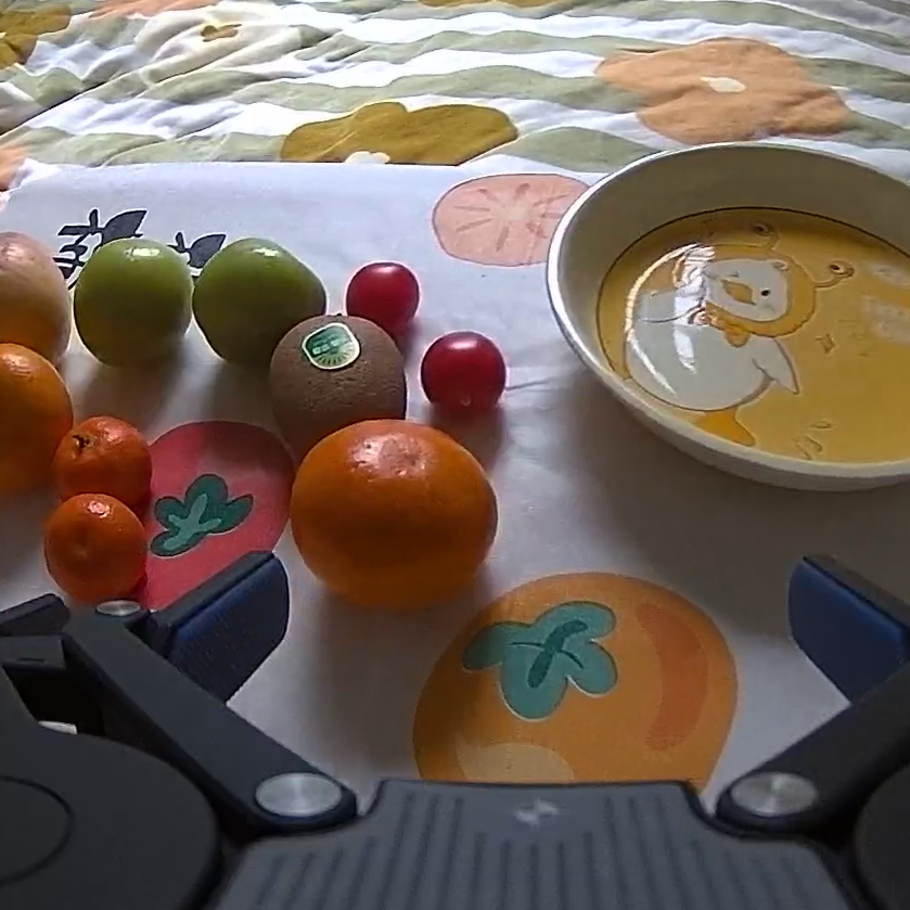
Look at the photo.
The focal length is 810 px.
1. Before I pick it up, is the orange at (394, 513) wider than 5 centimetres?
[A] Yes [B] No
A
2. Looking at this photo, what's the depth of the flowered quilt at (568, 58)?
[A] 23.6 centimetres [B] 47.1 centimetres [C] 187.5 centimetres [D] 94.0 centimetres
D
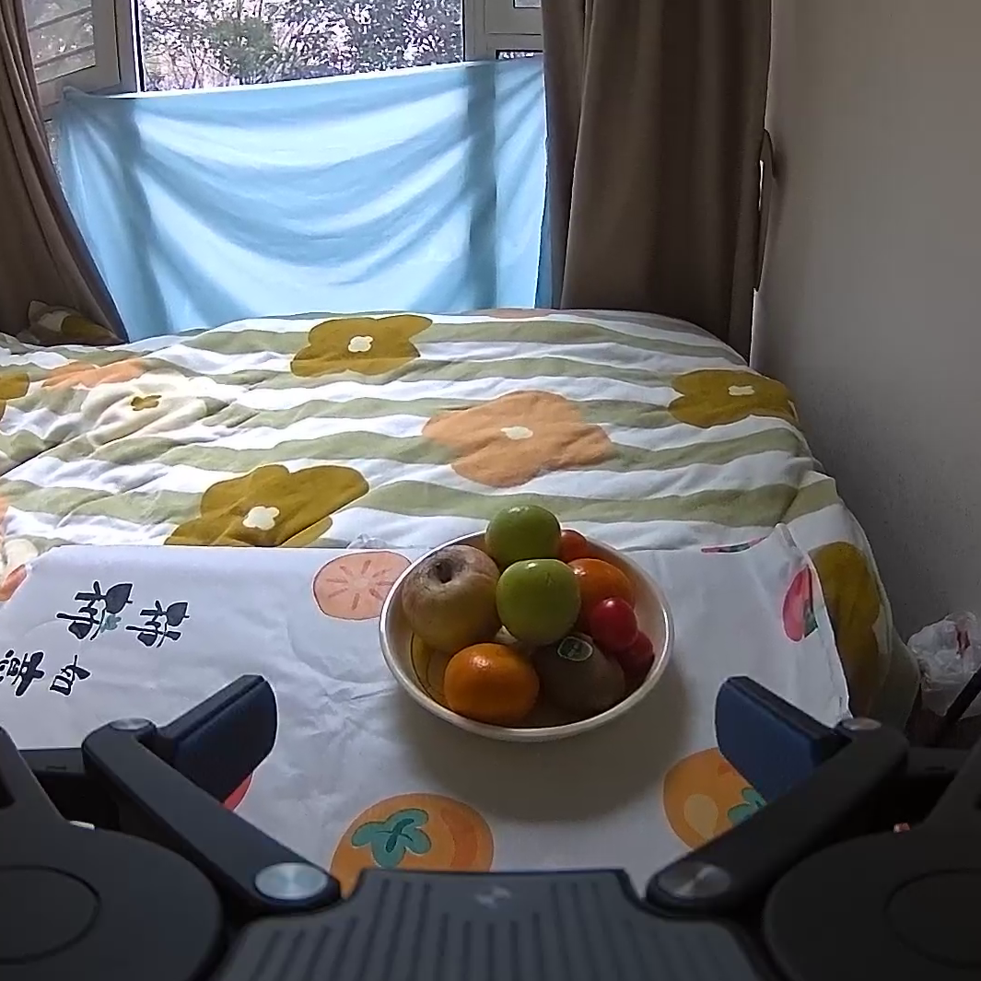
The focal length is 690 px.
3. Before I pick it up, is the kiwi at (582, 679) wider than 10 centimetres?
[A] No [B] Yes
A
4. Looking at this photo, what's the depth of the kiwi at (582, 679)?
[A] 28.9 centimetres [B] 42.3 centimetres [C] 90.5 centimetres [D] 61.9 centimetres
B
